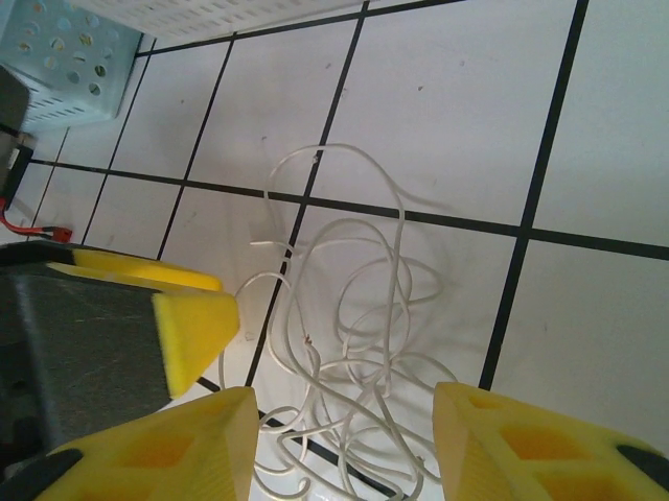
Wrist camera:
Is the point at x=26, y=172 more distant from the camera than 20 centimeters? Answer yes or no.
Yes.

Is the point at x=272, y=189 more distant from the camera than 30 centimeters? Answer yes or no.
No.

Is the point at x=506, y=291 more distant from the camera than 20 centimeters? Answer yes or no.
No.

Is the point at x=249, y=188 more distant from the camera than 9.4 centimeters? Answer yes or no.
Yes.

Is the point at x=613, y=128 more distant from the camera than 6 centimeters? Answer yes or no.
Yes.

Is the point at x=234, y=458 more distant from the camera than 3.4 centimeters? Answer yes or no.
Yes.

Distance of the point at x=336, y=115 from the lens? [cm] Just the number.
20.1

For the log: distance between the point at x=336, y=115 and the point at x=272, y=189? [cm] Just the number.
4.9

